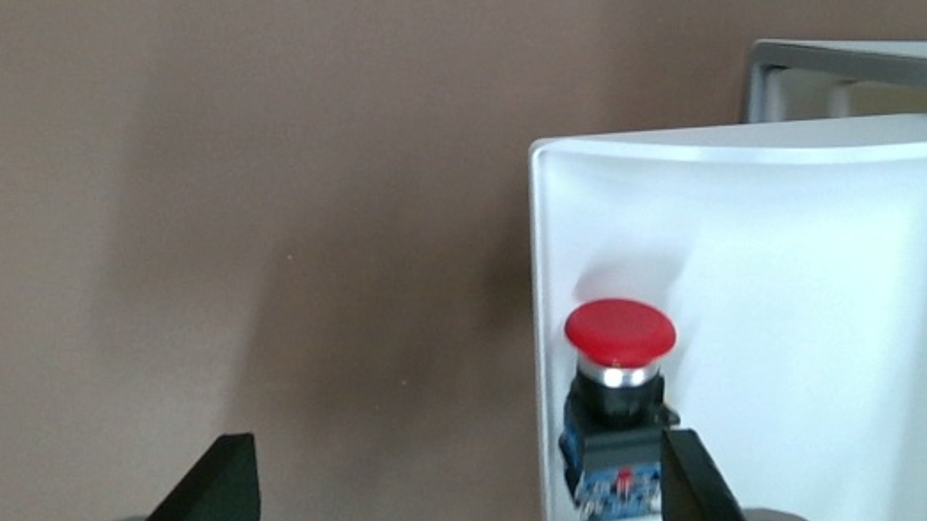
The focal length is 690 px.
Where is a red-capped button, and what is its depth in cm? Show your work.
Position in the image: (624, 334)
Edge pixels: (564, 327), (673, 338)
Size in pixels = sqrt((673 - 564)^2 + (338 - 327)^2) = 110 px
Real size: about 3.6 cm
Distance from the camera = focal length * real size / size in pixels = 690 * 3.6 / 110 = 22.6 cm
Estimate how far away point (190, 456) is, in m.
0.447
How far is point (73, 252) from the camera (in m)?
0.398
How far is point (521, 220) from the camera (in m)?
0.418
